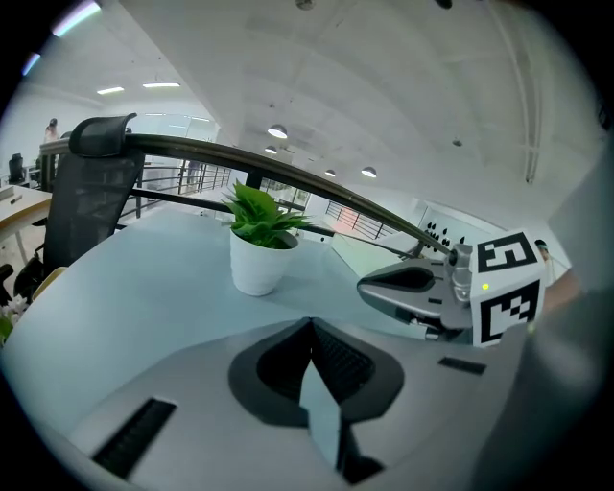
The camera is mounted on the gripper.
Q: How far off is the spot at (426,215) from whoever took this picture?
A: Approx. 449.1 centimetres
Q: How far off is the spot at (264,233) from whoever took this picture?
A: Approx. 21.1 centimetres
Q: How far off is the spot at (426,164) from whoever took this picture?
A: Approx. 337.9 centimetres
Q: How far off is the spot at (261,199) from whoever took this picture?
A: Approx. 19.5 centimetres
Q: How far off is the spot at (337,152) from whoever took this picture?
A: Approx. 549.3 centimetres
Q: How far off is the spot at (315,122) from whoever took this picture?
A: Approx. 385.1 centimetres
